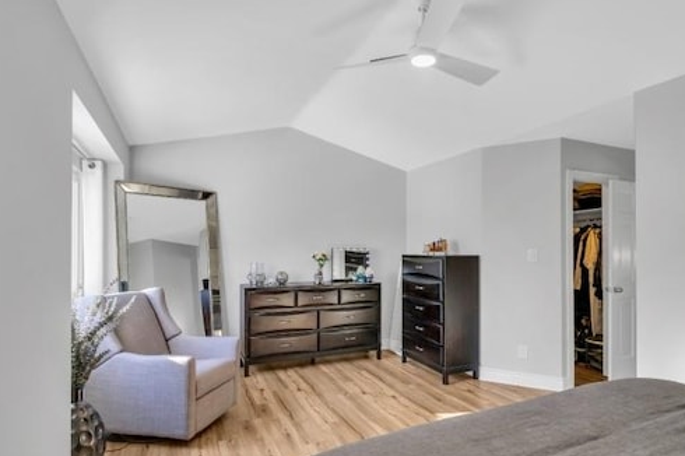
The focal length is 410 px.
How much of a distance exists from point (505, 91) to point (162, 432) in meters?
3.23

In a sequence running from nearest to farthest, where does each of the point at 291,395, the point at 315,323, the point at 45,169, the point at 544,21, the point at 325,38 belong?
the point at 45,169 < the point at 544,21 < the point at 325,38 < the point at 291,395 < the point at 315,323

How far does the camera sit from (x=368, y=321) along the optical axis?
4.62 metres

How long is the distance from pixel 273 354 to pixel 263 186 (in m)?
1.83

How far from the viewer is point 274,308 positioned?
4226 millimetres

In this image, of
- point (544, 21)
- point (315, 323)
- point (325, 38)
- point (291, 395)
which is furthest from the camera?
point (315, 323)

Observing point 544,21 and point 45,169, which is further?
point 544,21

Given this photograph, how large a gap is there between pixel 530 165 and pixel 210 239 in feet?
10.7

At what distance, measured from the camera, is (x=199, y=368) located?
281 cm

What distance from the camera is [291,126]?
4.87 metres

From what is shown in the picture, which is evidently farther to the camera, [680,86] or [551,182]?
[551,182]

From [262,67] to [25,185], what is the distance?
192 cm

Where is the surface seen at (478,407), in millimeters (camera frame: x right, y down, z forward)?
(1078, 1415, 3121)

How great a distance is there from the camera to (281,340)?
13.8ft

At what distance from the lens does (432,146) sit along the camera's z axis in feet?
14.0

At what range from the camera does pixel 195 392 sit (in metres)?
2.61

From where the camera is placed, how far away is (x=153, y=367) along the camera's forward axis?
2576 mm

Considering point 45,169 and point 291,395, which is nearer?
point 45,169

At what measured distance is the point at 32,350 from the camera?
1.53 metres

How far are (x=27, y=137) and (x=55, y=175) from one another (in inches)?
11.5

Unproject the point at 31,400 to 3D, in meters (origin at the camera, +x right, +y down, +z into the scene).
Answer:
(-1.06, 0.60, 1.50)

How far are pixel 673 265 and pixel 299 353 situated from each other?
3280mm

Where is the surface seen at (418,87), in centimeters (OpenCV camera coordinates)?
(61, -110, 328)
